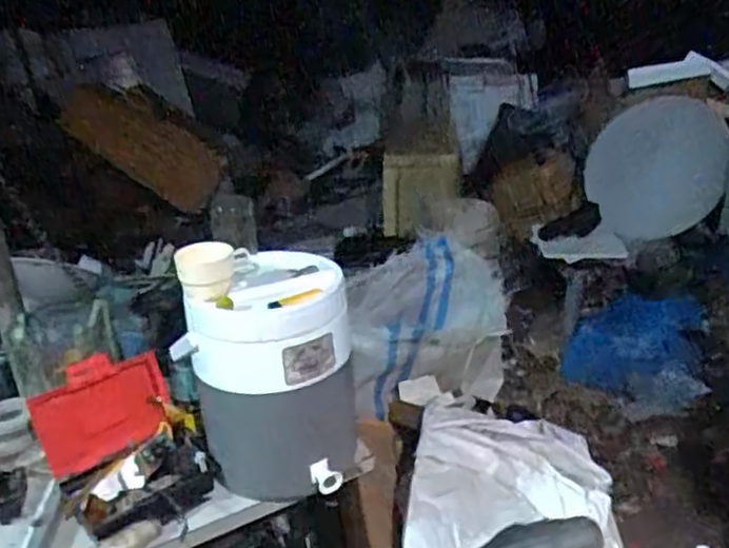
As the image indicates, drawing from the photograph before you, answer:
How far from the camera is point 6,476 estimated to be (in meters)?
1.072

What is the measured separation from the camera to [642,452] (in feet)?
7.438

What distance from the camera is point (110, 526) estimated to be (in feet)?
3.192

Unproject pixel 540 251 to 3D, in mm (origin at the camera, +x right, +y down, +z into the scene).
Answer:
(680, -87, 2764)

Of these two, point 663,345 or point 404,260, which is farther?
point 663,345

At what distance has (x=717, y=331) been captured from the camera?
2.585m

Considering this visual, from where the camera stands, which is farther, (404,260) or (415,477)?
(404,260)

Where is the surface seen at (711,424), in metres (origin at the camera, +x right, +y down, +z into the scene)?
(1.091, 0.472, 2.254)

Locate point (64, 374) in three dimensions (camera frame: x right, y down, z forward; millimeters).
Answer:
(-460, 154, 1101)

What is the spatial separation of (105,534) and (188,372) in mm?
273

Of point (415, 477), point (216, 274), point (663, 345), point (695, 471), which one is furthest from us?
point (663, 345)

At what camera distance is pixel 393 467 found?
4.932 ft

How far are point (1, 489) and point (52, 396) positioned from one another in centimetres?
14.9

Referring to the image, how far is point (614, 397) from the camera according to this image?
2428 mm

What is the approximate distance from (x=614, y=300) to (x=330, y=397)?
2.052 meters

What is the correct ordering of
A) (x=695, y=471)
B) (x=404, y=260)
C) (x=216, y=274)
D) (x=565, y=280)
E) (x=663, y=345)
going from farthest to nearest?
1. (x=565, y=280)
2. (x=663, y=345)
3. (x=695, y=471)
4. (x=404, y=260)
5. (x=216, y=274)

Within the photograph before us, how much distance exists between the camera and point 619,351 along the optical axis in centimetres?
254.1

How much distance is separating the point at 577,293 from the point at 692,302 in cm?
41.8

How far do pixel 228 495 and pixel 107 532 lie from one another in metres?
0.172

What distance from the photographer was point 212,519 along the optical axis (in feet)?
3.388

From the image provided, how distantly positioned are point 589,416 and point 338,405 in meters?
1.573

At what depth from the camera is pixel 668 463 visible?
220.8 cm

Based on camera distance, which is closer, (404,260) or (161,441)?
(161,441)
